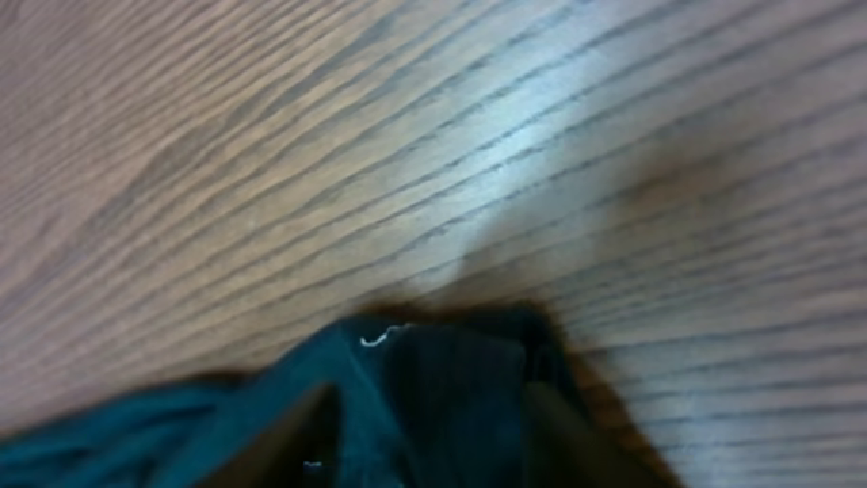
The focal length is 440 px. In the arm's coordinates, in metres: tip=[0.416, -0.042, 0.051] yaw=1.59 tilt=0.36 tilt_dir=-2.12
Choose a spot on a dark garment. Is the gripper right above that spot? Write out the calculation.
Dark garment: at (428, 380)
Going straight down, the gripper lands at: (466, 336)
Gap right in the image ≈ -0.008 m
Gap up in the image ≈ -0.010 m
Image right, in the arm's axes = (cos(yaw), sin(yaw)) = (cos(1.59), sin(1.59)) = (-0.019, 1.000)
Image up, in the arm's axes = (-sin(yaw), cos(yaw)) = (-1.000, -0.019)
Move = gap right * image right + gap up * image up = -0.008 * (-0.019, 1.000) + (-0.010) * (-1.000, -0.019) = (0.010, -0.008) m
Target = tip + move = (0.416, -0.042) + (0.010, -0.008) = (0.426, -0.050) m
Length of the move = sqrt(0.010^2 + (-0.008)^2) = 0.013 m
Lined up (within 0.02 m)? 0.013 < 0.02, so yes
